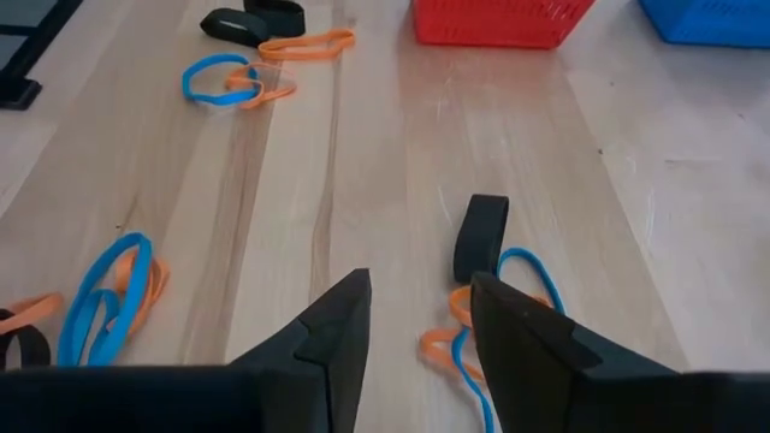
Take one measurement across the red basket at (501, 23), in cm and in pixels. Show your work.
Physical span ≈ 13.2 cm
Edge pixels: (415, 24), (575, 24)
Span in the image = 575 - 415 = 160 px
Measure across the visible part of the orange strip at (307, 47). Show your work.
Physical span ≈ 7.8 cm
Edge pixels: (260, 56), (354, 40)
Span in the image = √((354 - 260)² + (56 - 40)²) = 95 px
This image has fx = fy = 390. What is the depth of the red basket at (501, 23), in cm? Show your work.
Distance = focal length · physical span / span in the image = 390 · 13.2 / 160 = 32.2 cm
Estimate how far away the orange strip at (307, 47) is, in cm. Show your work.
Distance = focal length · physical span / span in the image = 390 · 7.8 / 95 = 32.0 cm
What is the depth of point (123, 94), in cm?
28.1
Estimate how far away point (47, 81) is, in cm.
28.4
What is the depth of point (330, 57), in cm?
32.0
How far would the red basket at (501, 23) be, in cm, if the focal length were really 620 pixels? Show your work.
Distance = focal length · physical span / span in the image = 620 · 13.2 / 160 = 51.1 cm
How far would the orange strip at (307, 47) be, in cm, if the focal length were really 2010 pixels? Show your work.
Distance = focal length · physical span / span in the image = 2010 · 7.8 / 95 = 165.0 cm
